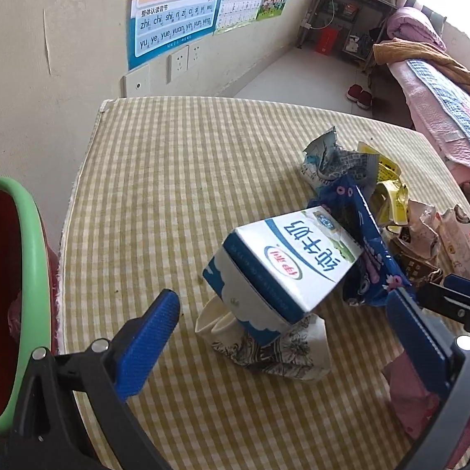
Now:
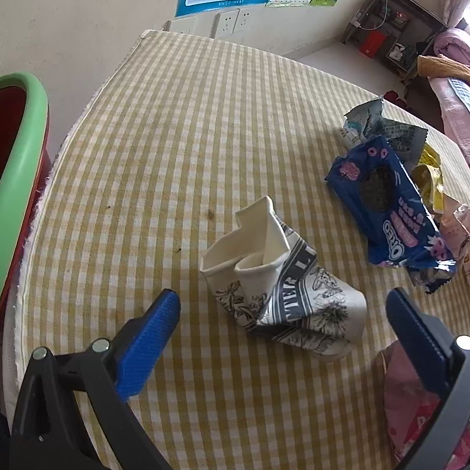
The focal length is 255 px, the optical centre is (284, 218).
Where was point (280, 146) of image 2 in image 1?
[247, 199]
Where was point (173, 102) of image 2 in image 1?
[144, 179]
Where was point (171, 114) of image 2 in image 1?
[146, 193]
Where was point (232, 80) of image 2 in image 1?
[192, 141]
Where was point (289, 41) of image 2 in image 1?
[244, 61]
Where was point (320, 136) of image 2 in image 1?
[282, 177]
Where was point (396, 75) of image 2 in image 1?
[356, 67]
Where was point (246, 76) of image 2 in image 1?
[204, 132]
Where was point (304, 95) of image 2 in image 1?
[261, 136]
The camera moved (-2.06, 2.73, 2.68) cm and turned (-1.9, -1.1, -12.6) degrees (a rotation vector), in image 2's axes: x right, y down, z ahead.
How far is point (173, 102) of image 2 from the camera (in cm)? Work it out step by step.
Match in image 1: (144, 179)
Lens distortion: too large to triangulate
Depth by eye ≈ 18.2 cm
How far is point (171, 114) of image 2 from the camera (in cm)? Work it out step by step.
Match in image 1: (146, 193)
Lens distortion: too large to triangulate
Depth by eye ≈ 17.5 cm
